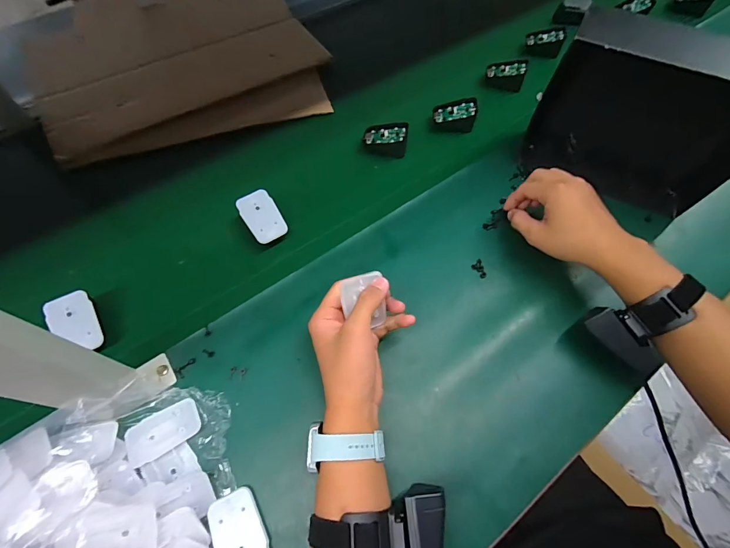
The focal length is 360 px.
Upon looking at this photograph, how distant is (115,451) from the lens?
0.35 metres

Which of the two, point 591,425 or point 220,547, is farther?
point 591,425

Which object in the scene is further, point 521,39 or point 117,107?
point 521,39

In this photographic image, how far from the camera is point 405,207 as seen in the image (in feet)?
1.68

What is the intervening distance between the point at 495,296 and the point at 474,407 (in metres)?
0.14

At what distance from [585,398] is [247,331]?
0.38 m

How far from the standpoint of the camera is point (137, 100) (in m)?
0.61

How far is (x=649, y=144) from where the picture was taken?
0.48 meters

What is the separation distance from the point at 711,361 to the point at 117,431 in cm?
57.0

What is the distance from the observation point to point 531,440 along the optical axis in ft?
1.21

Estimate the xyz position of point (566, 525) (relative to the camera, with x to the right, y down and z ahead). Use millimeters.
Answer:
(234, 292, 418)

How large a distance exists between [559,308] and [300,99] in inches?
20.73

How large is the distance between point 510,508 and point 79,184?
72.7 centimetres

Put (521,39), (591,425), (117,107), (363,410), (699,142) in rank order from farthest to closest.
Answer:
1. (521,39)
2. (117,107)
3. (699,142)
4. (591,425)
5. (363,410)

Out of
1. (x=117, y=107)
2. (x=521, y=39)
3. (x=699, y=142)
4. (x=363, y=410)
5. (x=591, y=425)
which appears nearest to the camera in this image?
(x=363, y=410)

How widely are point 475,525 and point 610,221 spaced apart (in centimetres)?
33.9

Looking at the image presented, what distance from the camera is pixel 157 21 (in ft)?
2.49

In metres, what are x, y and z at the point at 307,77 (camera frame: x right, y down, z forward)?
(-0.105, -0.354, 0.651)

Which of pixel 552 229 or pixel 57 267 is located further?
pixel 57 267

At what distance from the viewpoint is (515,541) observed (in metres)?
0.41

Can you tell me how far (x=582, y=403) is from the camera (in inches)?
14.94

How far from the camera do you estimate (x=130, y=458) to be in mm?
351

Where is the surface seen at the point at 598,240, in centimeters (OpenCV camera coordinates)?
(24.9, -3.6, 38.4)
